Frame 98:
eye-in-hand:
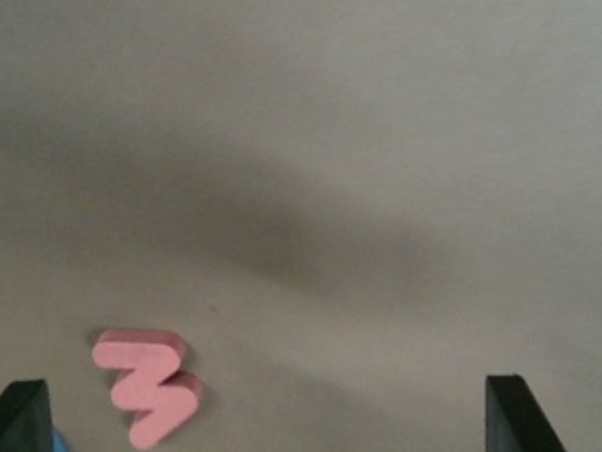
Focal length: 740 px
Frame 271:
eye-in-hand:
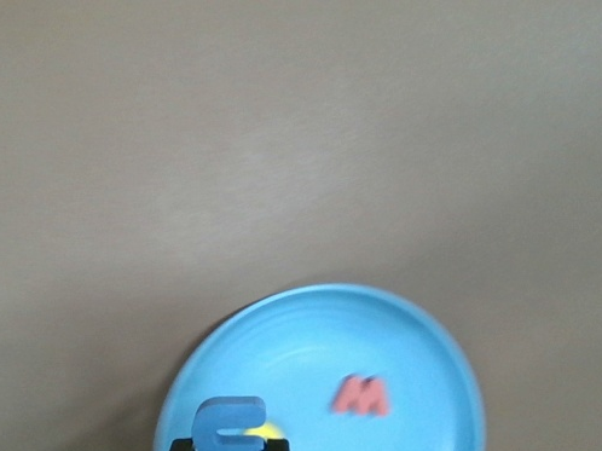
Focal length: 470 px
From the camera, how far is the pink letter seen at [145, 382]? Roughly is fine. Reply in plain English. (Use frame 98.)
8 inches or so.
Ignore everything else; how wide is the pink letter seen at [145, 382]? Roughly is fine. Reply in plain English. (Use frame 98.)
Probably around 1 inch.
